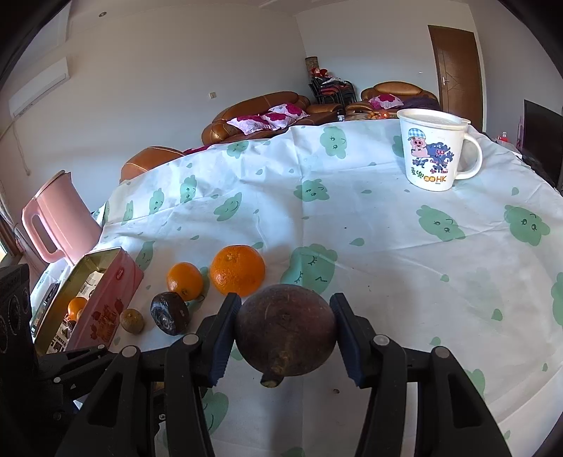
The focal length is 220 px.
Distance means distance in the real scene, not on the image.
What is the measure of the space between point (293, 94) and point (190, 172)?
11.658ft

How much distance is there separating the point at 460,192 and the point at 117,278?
0.444 meters

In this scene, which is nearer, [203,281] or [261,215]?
[203,281]

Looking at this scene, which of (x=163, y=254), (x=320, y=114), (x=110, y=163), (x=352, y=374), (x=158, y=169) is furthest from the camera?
(x=320, y=114)

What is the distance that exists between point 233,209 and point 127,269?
170 millimetres

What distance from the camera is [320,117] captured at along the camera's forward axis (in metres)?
2.701

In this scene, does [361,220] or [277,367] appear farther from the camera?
[361,220]

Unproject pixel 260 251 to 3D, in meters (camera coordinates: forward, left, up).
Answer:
(0.220, 0.025, -0.009)

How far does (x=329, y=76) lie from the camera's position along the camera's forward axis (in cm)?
320.8

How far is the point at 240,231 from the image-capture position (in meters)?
0.255

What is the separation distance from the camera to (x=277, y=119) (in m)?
2.440

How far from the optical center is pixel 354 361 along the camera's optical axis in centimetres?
7.1

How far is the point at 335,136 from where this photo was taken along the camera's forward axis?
322 mm

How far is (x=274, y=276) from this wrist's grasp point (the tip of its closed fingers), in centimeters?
5.8

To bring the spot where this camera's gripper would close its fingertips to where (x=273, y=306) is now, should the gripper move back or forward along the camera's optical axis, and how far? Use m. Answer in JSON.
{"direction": "back", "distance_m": 0.040}

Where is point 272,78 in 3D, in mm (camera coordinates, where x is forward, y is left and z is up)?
(2907, 208, 2796)

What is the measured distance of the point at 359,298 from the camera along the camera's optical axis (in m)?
0.149

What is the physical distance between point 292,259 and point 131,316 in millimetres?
168

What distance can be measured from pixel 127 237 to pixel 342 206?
366mm

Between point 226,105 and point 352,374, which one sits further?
point 226,105

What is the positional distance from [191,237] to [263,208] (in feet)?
0.343

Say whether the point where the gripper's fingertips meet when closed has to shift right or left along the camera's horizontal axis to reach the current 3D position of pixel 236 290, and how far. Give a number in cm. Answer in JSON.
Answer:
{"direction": "left", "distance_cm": 3.9}

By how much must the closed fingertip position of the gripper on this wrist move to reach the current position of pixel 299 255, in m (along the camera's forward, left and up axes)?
(0.058, -0.012, 0.025)

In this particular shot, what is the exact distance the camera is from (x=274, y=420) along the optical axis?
3.84 inches

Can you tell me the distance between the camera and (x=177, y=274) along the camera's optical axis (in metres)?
0.177

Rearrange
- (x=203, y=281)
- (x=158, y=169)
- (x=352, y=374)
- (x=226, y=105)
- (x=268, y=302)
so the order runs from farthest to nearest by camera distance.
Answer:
1. (x=226, y=105)
2. (x=158, y=169)
3. (x=203, y=281)
4. (x=268, y=302)
5. (x=352, y=374)

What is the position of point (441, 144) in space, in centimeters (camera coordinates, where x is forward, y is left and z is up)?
(18.2, -18.2, 11.4)
